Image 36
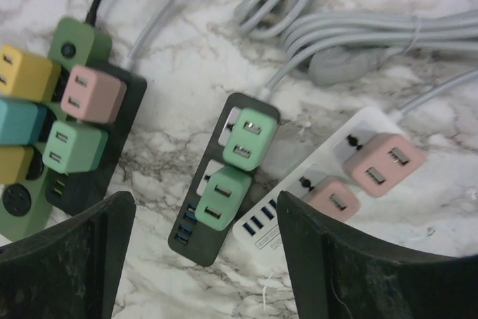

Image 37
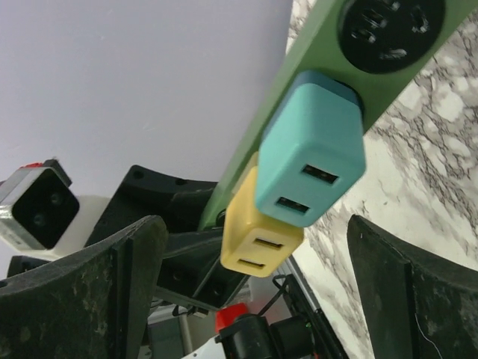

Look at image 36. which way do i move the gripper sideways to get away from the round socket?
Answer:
right
